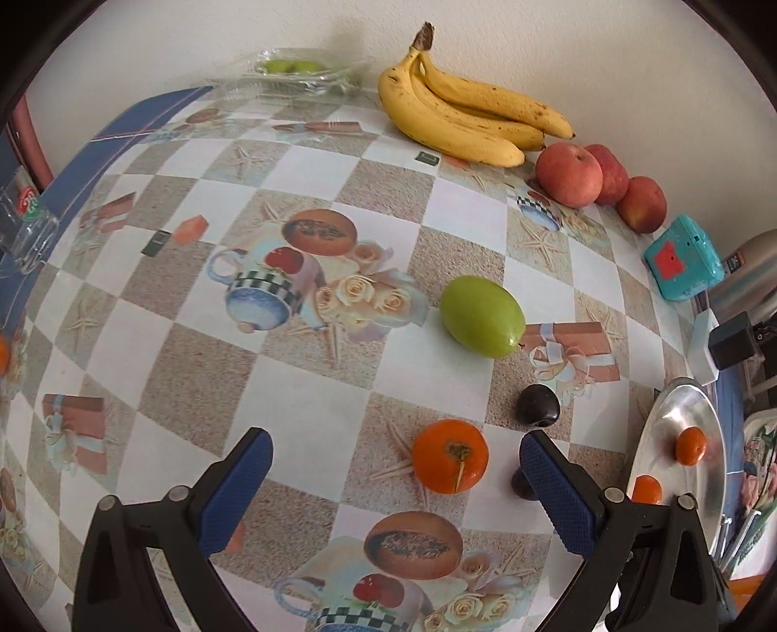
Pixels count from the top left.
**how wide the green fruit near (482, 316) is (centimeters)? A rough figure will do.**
5

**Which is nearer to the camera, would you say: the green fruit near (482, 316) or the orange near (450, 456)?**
orange

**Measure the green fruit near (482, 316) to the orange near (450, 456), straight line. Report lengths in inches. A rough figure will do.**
3

